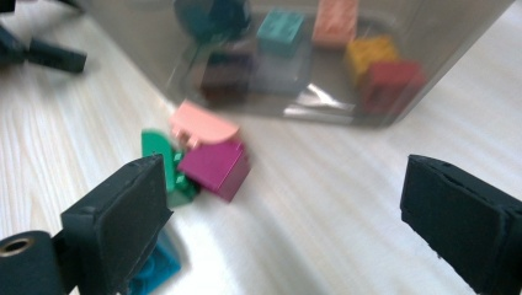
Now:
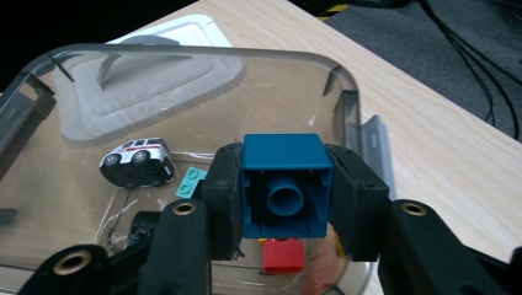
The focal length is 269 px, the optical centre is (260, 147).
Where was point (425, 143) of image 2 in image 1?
out of view
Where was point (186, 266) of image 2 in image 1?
on the gripper
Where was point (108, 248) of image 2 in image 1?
[181, 93]
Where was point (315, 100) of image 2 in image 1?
out of view
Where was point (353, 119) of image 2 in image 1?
out of view
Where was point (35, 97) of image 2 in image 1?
out of view
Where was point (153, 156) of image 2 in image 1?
out of view
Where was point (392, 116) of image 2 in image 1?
out of view
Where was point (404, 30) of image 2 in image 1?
out of view
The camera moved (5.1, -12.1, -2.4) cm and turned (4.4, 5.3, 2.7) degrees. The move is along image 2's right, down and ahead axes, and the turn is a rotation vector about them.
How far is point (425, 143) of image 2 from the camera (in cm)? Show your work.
Match in image 1: out of view, so can't triangulate
Depth by eye ≈ 29.5 cm
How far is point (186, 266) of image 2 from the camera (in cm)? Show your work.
Match in image 1: it moves with the camera, so can't triangulate
Depth by eye ≈ 5.0 cm
